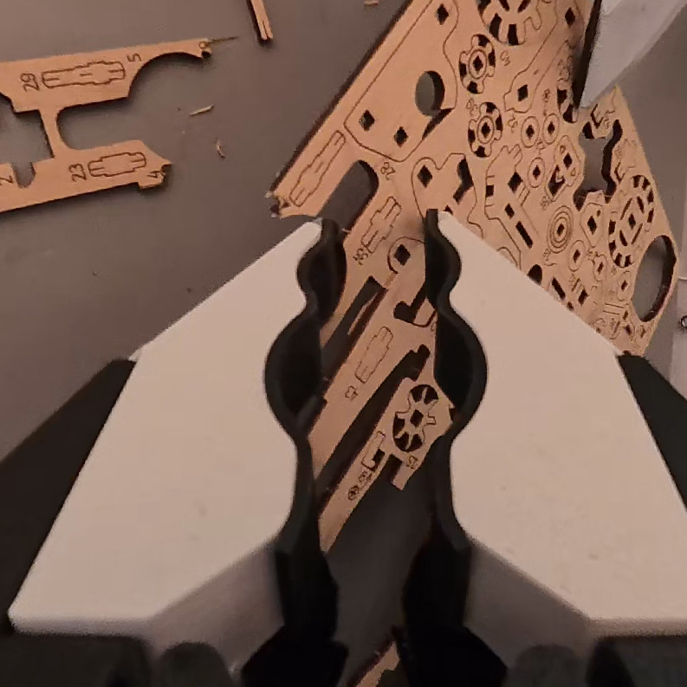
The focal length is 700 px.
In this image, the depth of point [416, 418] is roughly 181 mm.
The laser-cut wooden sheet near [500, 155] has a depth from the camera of 160 mm.
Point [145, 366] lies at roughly 96 mm from the camera.
